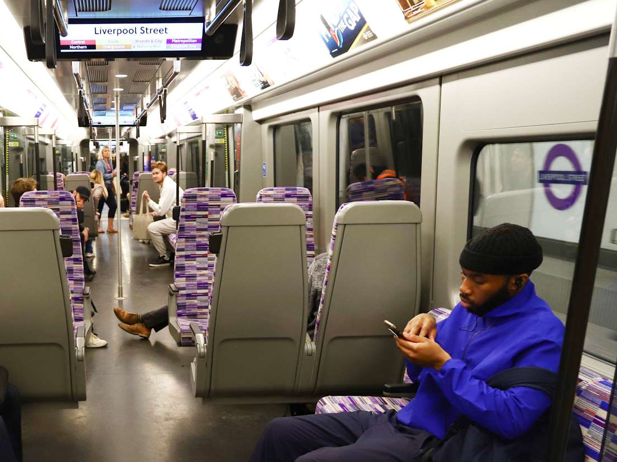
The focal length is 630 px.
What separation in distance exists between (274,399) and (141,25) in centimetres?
307

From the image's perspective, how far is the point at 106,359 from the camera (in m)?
4.67

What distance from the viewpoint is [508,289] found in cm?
200

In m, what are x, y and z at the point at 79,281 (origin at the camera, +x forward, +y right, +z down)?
(4.03, -1.49, 0.33)

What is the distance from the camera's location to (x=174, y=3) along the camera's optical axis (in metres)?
5.47

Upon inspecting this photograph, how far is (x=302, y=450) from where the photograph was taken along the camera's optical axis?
2371 millimetres

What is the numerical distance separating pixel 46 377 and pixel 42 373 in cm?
3

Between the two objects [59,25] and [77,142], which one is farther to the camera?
[77,142]

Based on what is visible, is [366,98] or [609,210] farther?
[366,98]

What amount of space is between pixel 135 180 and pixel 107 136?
26487mm

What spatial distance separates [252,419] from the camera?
12.0 ft

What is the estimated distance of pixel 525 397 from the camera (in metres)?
1.78

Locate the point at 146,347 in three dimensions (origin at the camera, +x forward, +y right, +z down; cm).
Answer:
(500, -130, 94)

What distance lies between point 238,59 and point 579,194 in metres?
5.65

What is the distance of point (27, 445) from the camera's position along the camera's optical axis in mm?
3266

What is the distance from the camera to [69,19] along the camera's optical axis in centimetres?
477

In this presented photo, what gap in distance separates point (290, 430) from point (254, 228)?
2.98ft

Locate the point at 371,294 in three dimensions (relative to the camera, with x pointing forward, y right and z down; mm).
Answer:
(2965, 295, 302)

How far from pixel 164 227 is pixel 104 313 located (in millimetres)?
2829

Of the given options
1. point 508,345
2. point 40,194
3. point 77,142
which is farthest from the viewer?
point 77,142

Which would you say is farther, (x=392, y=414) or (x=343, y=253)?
(x=343, y=253)

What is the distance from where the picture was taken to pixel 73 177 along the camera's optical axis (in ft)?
37.2

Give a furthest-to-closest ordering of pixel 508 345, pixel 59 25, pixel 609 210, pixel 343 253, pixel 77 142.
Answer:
pixel 77 142, pixel 59 25, pixel 343 253, pixel 508 345, pixel 609 210
